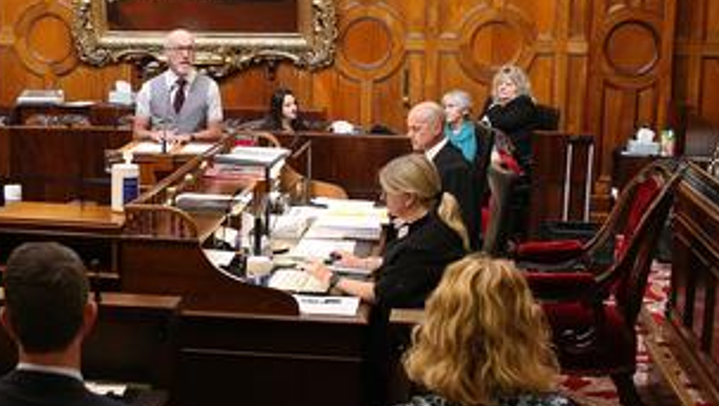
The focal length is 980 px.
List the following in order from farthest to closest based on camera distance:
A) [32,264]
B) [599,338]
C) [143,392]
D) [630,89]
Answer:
[630,89], [599,338], [143,392], [32,264]

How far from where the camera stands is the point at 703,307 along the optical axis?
485 cm

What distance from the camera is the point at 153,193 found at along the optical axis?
13.4 ft

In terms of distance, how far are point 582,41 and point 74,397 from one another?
728 cm

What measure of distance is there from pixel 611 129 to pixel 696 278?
3.86 meters

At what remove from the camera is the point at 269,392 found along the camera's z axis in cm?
370

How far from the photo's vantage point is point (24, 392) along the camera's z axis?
7.04 ft

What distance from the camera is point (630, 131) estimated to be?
8.70 m

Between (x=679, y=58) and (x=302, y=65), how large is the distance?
10.9 ft

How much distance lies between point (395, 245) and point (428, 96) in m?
5.25

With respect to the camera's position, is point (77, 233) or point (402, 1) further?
point (402, 1)

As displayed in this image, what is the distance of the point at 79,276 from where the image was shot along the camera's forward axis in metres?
2.26

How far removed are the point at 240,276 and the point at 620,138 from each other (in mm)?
5485

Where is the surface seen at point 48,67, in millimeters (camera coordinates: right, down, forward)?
(-2992, -1296, 9179)

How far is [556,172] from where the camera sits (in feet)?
26.1

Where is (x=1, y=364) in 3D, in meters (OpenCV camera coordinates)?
(-1.22, 0.55, 3.31)

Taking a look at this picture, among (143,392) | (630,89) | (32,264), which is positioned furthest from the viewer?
(630,89)

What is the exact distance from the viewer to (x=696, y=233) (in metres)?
4.94

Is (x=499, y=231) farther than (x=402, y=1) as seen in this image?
No

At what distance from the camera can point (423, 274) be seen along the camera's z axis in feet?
12.4

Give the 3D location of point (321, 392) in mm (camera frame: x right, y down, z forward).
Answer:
(-145, 695, 3697)

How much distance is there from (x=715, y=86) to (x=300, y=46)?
3663 millimetres

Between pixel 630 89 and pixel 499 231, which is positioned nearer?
pixel 499 231
